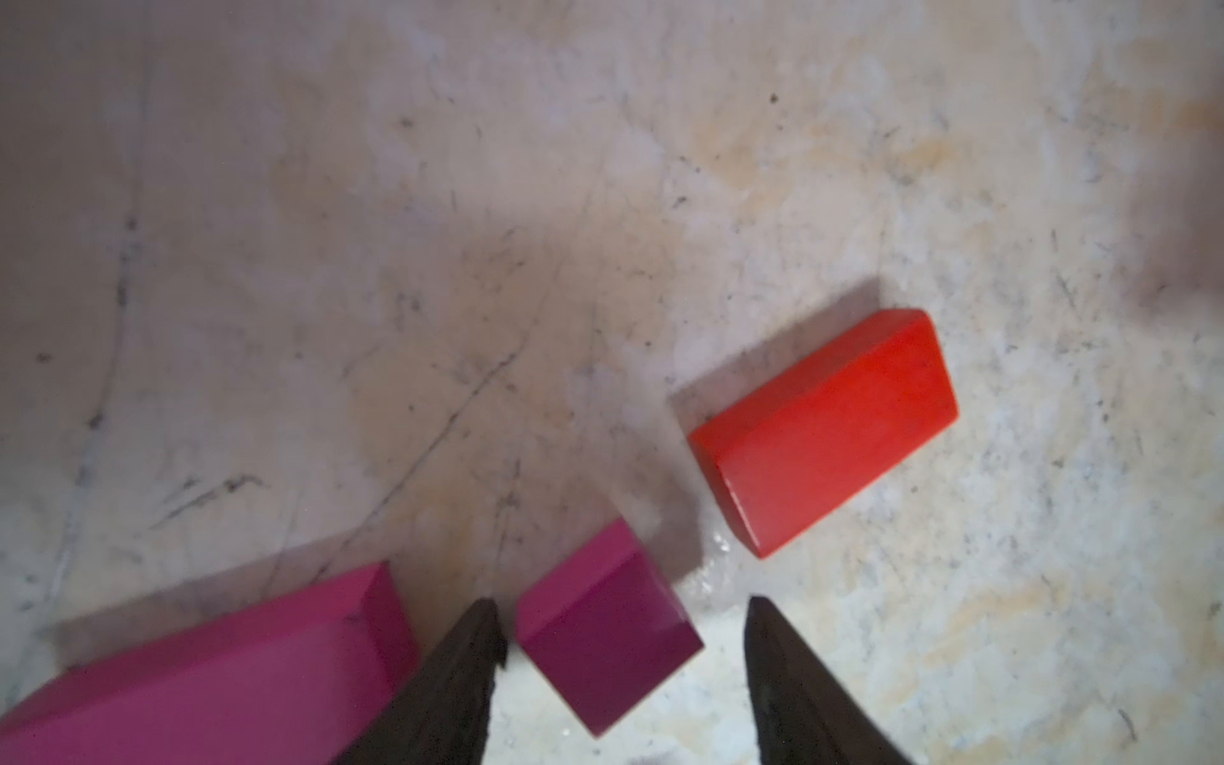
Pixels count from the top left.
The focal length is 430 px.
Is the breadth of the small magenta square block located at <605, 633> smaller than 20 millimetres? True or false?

false

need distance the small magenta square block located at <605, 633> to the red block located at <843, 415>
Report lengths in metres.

about 0.069 metres

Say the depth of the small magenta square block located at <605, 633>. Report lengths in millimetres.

about 91 millimetres

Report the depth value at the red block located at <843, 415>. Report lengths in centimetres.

about 9.8 centimetres

